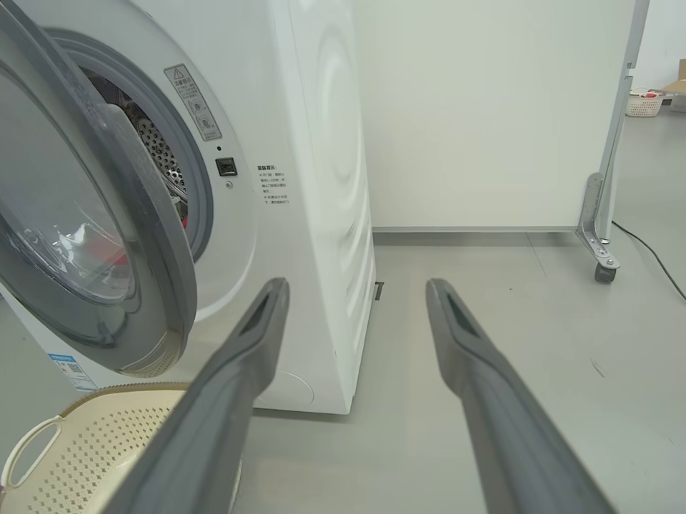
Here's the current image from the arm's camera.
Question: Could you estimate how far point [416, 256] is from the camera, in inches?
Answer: 41.3 inches

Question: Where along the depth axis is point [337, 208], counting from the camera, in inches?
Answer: 20.2 inches

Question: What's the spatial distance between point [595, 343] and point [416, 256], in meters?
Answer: 0.502 meters

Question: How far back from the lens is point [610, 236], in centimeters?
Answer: 100.7 centimeters

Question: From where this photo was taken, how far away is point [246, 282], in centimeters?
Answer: 46.8 centimeters

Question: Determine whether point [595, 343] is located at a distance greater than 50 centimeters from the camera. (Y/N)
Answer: Y

